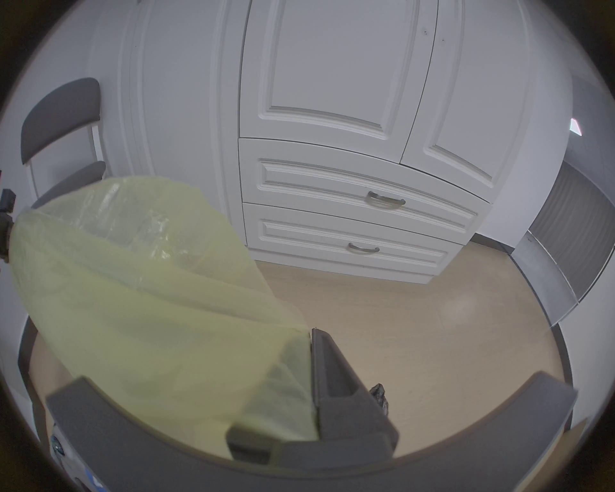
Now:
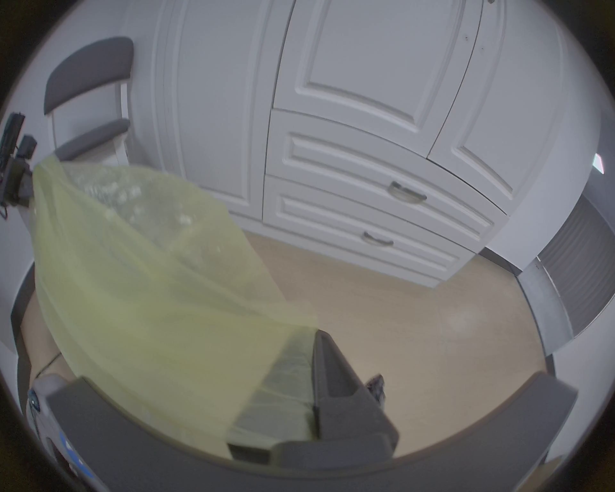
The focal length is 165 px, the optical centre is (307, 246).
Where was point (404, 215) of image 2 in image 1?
[385, 221]
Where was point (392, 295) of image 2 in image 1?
[386, 299]
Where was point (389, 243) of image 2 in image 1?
[375, 250]
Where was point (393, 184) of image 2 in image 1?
[370, 194]
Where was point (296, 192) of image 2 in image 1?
[275, 215]
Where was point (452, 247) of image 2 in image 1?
[438, 243]
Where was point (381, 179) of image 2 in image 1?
[357, 191]
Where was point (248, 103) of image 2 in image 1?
[215, 134]
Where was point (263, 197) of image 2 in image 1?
[245, 223]
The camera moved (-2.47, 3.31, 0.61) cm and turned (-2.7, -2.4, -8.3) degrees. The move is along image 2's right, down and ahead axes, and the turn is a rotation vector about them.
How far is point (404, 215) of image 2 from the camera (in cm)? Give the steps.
In image 1: (385, 221)
Lens distortion: too large to triangulate
Depth: about 43.9 cm
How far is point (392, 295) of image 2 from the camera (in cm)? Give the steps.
In image 1: (386, 299)
Lens distortion: too large to triangulate
Depth: about 57.7 cm
